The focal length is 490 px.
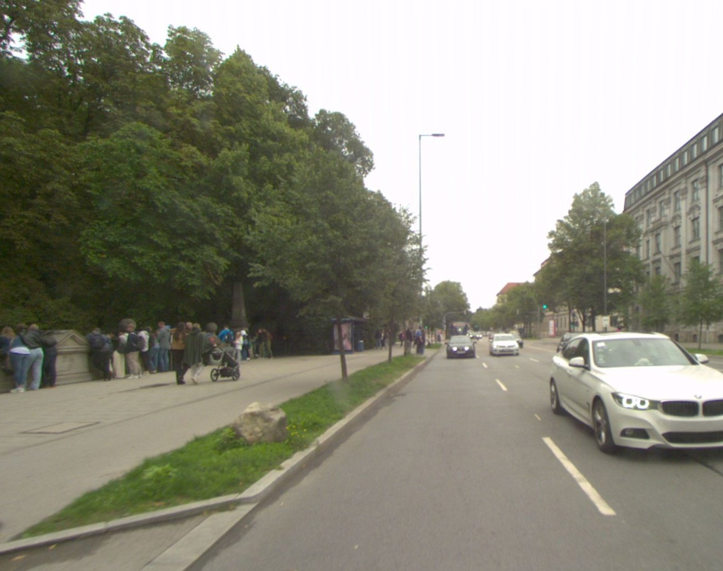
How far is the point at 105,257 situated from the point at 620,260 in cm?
5023

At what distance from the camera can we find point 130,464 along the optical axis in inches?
261

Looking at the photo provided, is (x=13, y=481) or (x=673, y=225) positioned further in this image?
(x=673, y=225)

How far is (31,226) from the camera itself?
23.4 m

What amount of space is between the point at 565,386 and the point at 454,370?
45.6 ft

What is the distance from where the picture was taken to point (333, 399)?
11659mm

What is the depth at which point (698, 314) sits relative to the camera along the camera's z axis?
101 ft

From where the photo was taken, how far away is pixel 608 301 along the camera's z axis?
53.6m

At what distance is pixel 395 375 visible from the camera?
17229 mm

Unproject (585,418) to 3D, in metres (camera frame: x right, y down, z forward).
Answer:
(3.07, 1.81, 6.15)

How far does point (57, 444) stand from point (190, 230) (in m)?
17.6

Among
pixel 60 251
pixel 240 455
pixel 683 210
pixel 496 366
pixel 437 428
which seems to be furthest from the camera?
pixel 683 210

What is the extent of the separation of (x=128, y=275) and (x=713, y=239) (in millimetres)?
49408

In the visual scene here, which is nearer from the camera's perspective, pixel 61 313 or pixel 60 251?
pixel 61 313

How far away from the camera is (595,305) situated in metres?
54.3

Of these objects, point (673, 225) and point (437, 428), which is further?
point (673, 225)

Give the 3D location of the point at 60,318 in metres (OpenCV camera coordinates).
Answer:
(-12.23, 1.54, 23.68)

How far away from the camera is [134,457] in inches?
274

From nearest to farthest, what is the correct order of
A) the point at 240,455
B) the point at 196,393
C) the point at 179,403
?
1. the point at 240,455
2. the point at 179,403
3. the point at 196,393

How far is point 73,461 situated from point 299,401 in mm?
5351

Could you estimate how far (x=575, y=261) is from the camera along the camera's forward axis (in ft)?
192

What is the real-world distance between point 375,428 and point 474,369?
12.6 metres

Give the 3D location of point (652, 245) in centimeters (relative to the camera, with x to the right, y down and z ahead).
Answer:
(3724, -532, 5800)
